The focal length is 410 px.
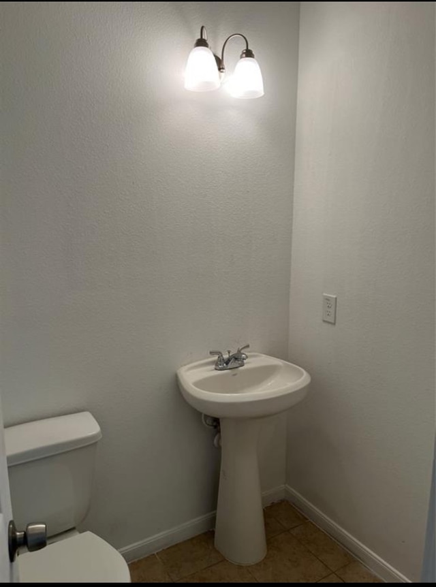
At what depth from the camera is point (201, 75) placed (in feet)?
4.15

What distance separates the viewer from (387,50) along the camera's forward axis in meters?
1.21

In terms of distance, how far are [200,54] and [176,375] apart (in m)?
1.07

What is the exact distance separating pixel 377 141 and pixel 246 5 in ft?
2.29

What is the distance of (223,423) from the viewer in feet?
4.83

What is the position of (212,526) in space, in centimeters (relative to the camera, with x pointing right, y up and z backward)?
(-2, -95, -168)

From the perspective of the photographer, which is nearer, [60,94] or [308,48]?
[60,94]

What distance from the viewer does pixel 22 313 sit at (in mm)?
1221

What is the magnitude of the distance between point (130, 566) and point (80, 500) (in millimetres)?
450

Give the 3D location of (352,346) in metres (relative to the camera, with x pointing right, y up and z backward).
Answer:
(0.49, -0.19, -1.49)

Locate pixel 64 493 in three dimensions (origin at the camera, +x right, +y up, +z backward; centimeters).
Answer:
(-45, -59, -120)

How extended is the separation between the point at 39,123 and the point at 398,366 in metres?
1.33

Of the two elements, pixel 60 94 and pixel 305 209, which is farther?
pixel 305 209

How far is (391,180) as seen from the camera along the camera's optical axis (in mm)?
1288

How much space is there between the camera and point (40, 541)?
2.12ft

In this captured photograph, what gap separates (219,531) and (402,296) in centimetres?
109

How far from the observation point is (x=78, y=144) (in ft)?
4.07

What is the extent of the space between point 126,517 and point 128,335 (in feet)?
2.22

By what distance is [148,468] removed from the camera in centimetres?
151

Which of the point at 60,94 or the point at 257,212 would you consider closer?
the point at 60,94

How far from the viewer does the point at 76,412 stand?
4.42 ft
